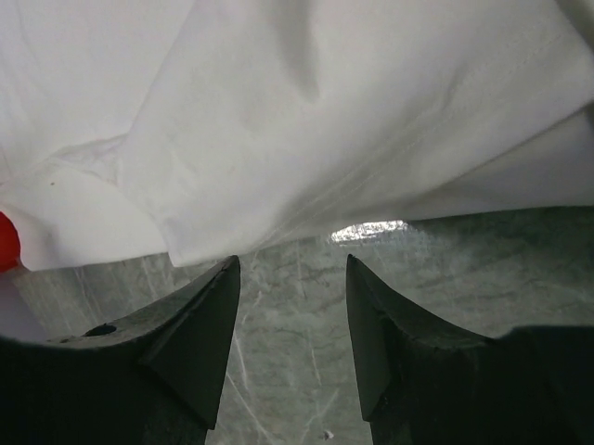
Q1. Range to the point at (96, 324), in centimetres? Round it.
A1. 48 cm

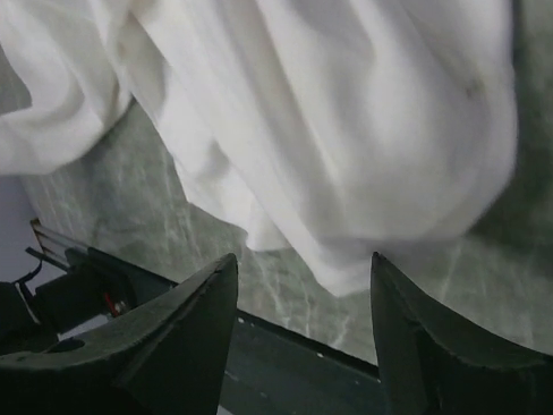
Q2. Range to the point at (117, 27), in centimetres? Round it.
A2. 20 cm

